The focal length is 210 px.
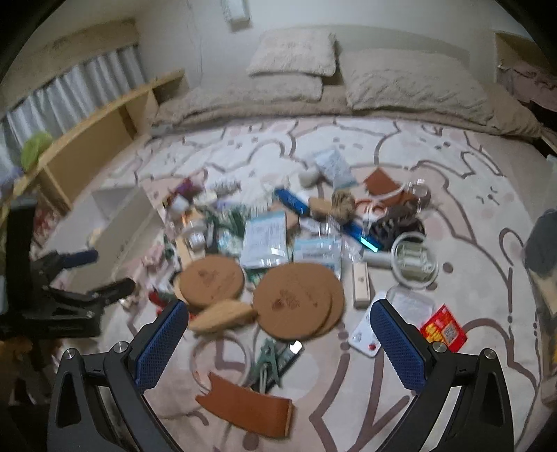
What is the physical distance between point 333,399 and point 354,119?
0.760 m

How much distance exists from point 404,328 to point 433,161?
52.9cm

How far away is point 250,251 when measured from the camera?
311 millimetres

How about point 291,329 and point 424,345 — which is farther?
point 291,329

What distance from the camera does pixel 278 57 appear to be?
686mm

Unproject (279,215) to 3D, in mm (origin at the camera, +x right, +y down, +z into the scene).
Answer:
(-1, -38, 343)

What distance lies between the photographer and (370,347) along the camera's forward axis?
209mm

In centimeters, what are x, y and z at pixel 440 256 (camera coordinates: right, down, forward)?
(24.9, 2.6, 26.8)

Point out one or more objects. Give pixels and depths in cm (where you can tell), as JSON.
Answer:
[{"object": "red packet", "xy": [442, 329], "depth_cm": 18.9}, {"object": "white box", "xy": [129, 223], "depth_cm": 34.7}, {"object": "white ring", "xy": [219, 358]}, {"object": "green clip", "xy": [266, 362], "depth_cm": 21.4}]

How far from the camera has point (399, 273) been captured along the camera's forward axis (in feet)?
0.844

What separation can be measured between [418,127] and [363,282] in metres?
0.637

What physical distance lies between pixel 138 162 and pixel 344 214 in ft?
2.847

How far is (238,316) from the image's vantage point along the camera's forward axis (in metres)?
0.244

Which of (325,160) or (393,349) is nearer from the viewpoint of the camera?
(393,349)

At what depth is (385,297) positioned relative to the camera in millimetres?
240

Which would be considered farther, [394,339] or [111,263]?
[111,263]

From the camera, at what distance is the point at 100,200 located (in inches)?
17.30

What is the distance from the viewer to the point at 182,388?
0.207m
